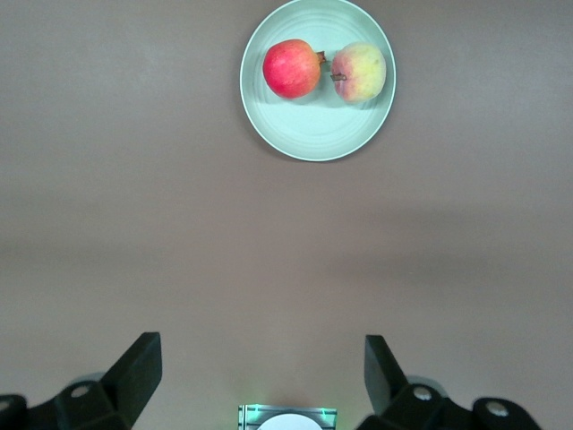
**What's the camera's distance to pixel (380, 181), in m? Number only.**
0.559

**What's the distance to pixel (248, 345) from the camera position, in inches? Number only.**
25.3

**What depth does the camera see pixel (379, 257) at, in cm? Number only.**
59.4

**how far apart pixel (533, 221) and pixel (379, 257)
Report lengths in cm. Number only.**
26.2

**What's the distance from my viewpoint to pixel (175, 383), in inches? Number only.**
26.3

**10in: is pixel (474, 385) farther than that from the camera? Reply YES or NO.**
YES

